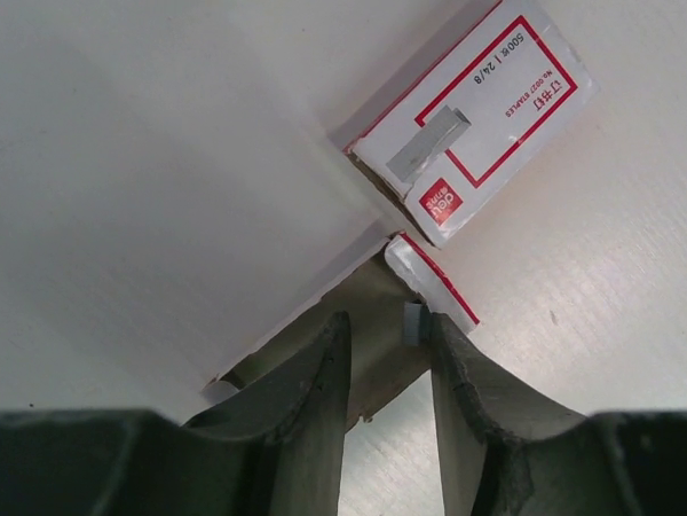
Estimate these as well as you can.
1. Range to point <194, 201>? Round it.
15 cm
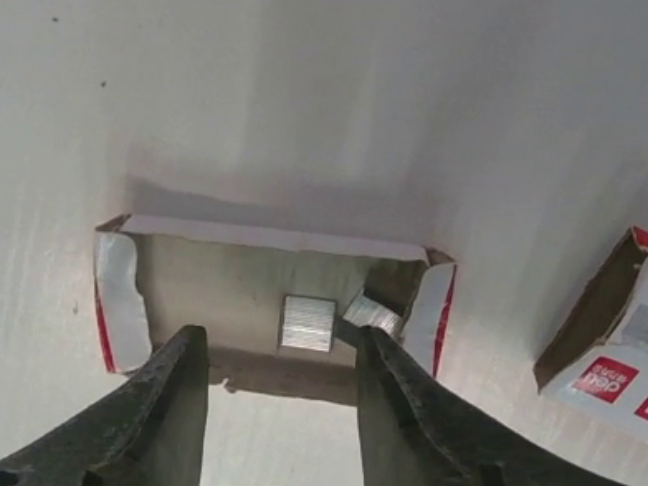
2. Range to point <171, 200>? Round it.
16 cm
